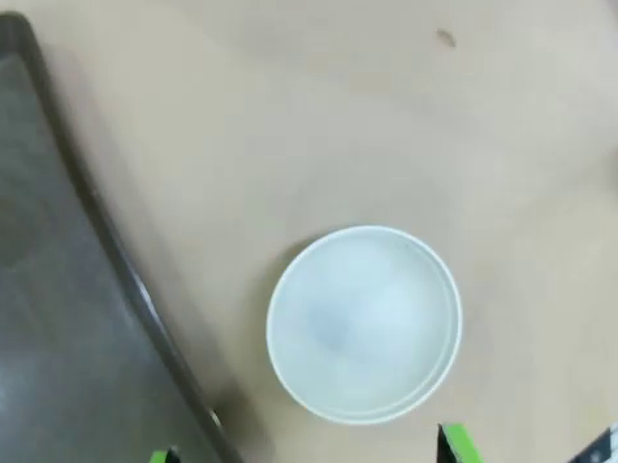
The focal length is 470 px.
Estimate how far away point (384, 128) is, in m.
0.295
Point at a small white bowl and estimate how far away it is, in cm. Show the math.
Location: (366, 311)
Edges: (364, 226), (364, 424)
Apparent size = 424 - 226 = 198 px
Physical size: about 12.2 cm
Depth = focal length * physical size / apparent size = 470 * 12.2 / 198 = 29.0 cm
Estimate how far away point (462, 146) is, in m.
0.299
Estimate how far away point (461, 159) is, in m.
0.300
